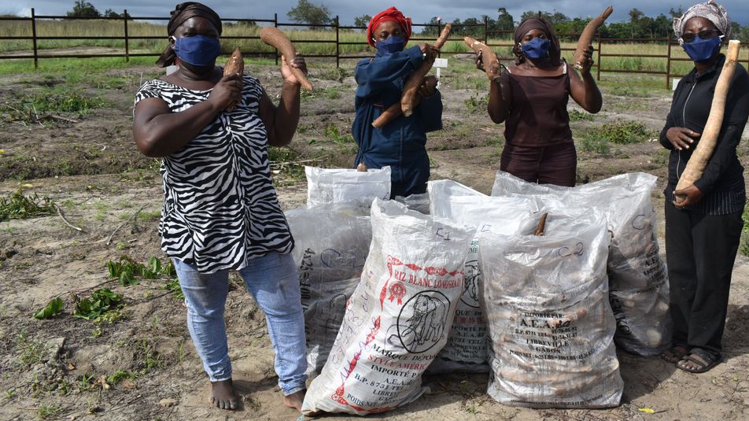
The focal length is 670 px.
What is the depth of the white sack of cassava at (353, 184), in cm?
300.6
